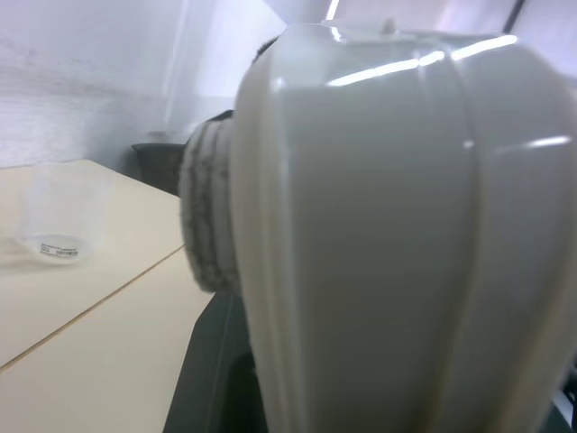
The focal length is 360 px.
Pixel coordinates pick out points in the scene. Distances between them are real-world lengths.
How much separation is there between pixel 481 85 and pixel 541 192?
0.02 m

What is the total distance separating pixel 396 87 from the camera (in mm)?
53

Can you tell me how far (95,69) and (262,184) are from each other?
911 millimetres

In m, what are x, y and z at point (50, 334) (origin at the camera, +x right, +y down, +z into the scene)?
(-0.238, 0.117, 0.352)

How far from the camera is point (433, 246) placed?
0.162 ft

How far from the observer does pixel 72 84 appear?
75.1 cm

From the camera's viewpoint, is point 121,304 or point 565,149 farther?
point 121,304

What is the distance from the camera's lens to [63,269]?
442 millimetres

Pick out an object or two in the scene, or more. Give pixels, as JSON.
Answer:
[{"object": "clear plastic cup", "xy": [57, 221]}]

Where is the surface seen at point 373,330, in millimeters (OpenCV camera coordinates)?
(12, 16, 51)

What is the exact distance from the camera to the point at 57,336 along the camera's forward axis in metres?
0.35

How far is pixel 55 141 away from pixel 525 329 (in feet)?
3.03

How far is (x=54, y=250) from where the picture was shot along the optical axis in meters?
0.46

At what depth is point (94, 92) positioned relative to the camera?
31.80 inches

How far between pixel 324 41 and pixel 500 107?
0.03 meters

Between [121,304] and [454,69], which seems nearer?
[454,69]

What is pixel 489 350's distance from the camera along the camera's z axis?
51mm
